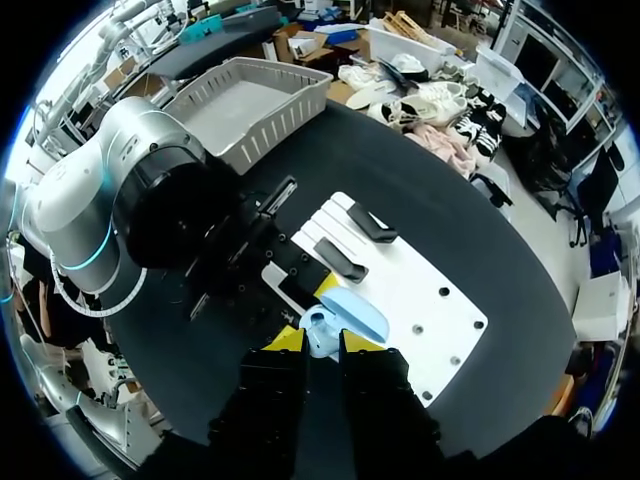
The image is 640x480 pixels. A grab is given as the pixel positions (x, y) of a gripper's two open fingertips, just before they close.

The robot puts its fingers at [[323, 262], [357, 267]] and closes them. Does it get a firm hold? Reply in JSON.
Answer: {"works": false, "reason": "too_narrow"}

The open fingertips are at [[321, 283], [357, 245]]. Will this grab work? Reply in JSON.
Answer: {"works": true}

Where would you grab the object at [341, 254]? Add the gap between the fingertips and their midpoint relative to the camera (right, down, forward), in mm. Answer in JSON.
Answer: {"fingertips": [[328, 276], [350, 250]], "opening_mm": 43, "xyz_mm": [18, 15, 256]}

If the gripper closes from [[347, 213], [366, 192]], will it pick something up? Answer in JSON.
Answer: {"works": false, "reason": "finger_hits_object"}

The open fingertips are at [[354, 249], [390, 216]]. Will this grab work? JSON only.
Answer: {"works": true}

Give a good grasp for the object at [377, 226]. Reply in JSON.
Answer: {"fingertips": [[359, 240], [379, 217]]}

